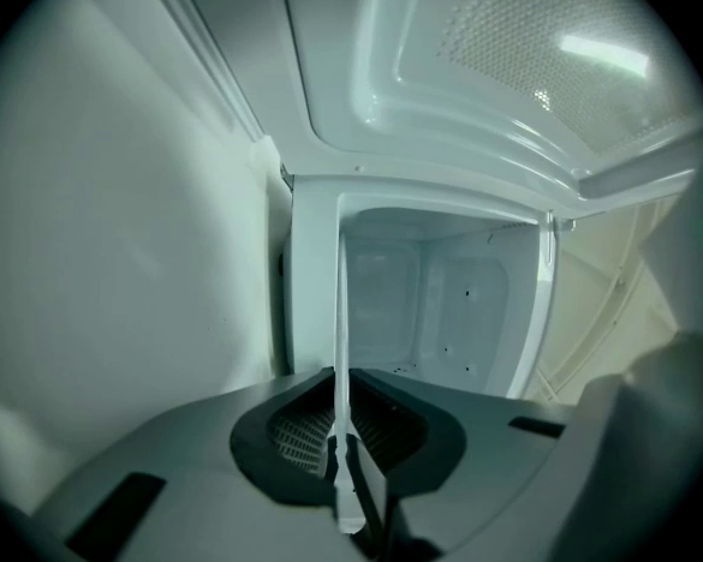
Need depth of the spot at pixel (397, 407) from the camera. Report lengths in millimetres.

around 66 mm

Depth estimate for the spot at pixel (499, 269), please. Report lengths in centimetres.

around 16.8 cm

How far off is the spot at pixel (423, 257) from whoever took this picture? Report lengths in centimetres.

around 34.8 cm

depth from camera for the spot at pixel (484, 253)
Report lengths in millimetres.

around 188 mm

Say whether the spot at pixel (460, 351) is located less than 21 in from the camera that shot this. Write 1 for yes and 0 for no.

1

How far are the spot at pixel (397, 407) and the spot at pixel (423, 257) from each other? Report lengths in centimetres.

around 32.4 cm

